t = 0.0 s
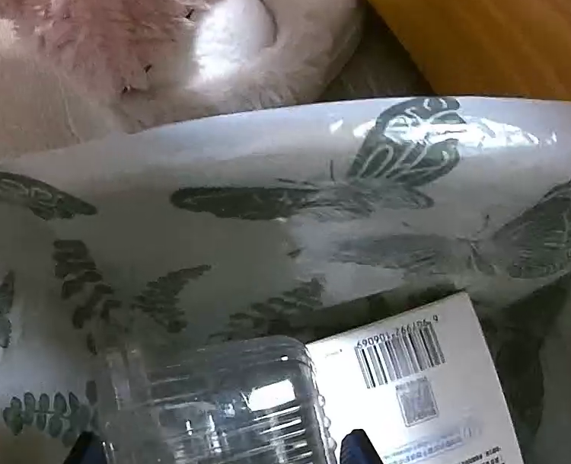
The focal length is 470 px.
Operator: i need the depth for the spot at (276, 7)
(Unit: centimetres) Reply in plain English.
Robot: Maybe 29.3 centimeters.
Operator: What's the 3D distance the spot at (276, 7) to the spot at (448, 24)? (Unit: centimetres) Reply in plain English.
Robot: roughly 11.7 centimeters
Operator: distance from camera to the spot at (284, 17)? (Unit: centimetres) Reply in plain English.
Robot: Estimated at 29.2 centimeters.
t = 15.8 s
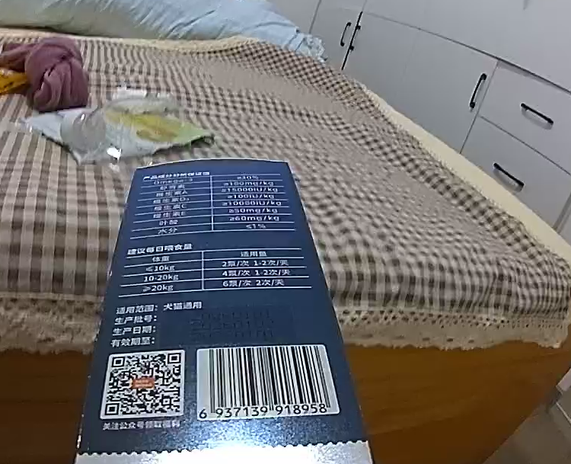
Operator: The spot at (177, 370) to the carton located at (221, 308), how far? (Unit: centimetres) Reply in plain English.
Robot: Straight line: 2.2 centimeters.
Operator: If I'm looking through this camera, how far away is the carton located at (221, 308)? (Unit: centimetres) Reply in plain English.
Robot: Estimated at 11.8 centimeters.
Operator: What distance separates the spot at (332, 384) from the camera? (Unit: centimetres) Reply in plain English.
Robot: The spot at (332, 384) sits about 10.2 centimeters away.
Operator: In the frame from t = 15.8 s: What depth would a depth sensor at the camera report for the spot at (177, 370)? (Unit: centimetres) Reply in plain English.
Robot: Close to 10.1 centimeters.
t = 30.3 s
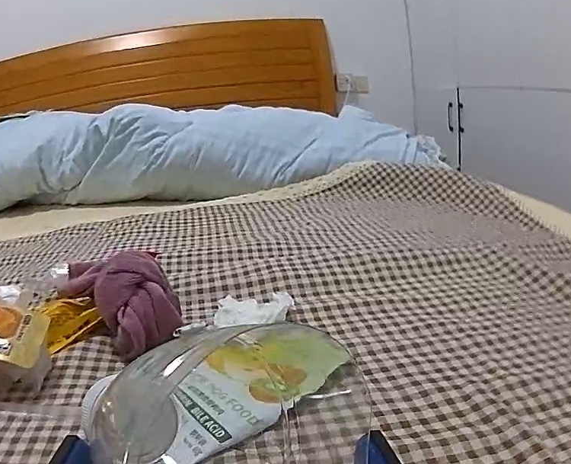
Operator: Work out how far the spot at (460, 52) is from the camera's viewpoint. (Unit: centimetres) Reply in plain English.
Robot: I'd estimate 177.8 centimeters.
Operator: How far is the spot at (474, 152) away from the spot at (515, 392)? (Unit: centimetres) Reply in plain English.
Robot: About 170.0 centimeters, straight-line.
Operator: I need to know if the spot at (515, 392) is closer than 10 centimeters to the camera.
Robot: No
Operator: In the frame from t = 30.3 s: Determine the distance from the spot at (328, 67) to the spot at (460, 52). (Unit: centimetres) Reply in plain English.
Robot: Looks like 61.0 centimeters.
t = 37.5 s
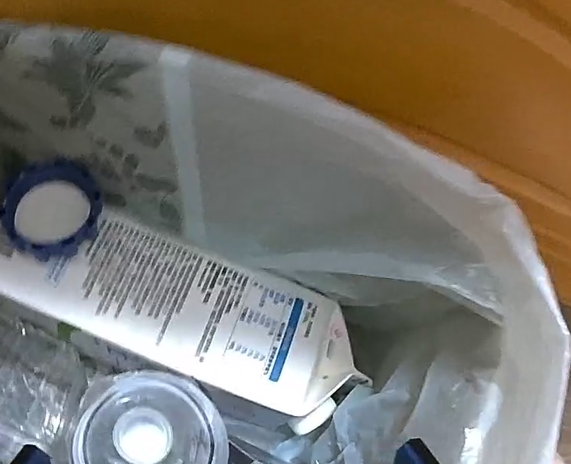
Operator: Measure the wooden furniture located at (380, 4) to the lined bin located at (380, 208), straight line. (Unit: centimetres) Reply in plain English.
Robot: About 6.7 centimeters, straight-line.
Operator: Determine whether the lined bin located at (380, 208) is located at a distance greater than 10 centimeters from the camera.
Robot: Yes
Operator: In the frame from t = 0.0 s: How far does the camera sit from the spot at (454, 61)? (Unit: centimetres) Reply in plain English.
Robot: Estimated at 30.7 centimeters.
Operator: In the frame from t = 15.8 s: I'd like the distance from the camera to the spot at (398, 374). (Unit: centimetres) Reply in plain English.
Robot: I'd estimate 40.2 centimeters.
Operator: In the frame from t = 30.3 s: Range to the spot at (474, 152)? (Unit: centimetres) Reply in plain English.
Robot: Around 180.5 centimeters.
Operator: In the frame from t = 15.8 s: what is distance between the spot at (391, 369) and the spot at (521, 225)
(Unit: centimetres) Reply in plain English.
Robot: approx 27.7 centimeters
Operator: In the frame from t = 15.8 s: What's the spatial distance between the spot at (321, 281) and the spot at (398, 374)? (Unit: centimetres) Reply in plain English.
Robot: About 30.8 centimeters.
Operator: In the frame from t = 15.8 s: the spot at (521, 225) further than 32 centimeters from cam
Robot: Yes
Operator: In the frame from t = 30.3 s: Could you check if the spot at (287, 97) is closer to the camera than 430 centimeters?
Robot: Yes
